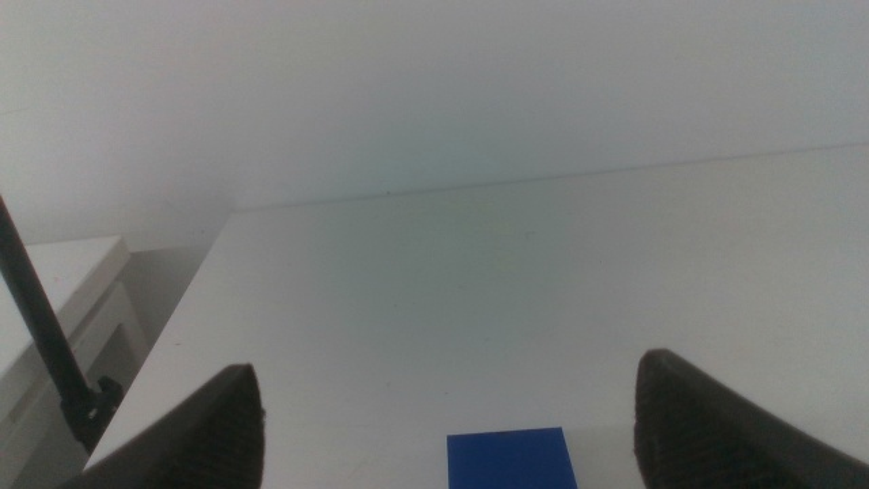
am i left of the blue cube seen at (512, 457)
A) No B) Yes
B
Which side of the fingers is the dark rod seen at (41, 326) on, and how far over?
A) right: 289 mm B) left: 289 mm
B
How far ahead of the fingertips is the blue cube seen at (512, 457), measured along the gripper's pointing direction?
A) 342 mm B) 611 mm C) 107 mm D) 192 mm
C
